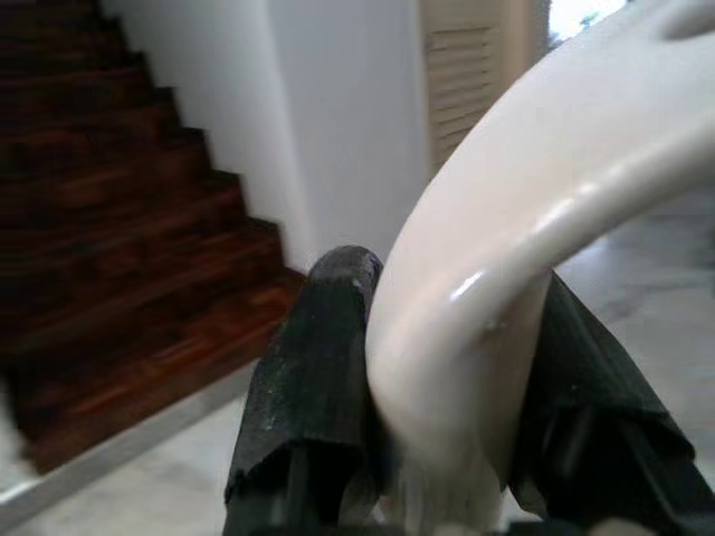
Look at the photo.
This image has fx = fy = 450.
Checking: how far is point (477, 486) from my camera right now in metres? No need to be exact. Number only. 0.06
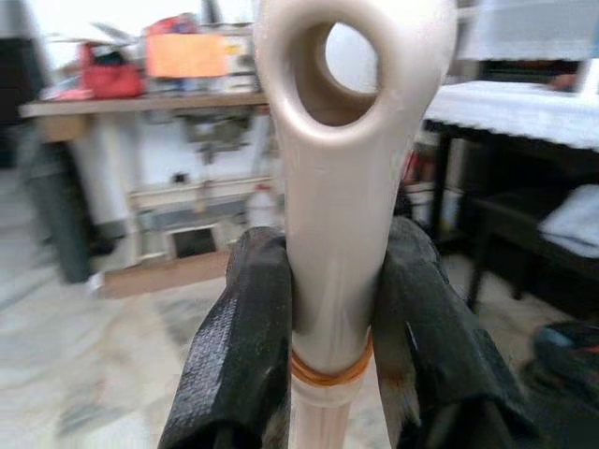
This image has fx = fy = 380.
Checking: how far is point (18, 390) from my camera right now in metres? No need to be exact. Number only. 1.03
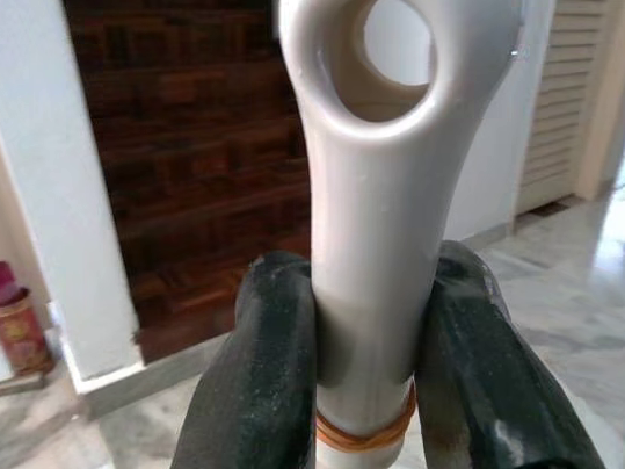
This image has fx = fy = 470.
Checking: how far is point (387, 421) from my camera right now in metres? No need to be exact. Number only. 0.10
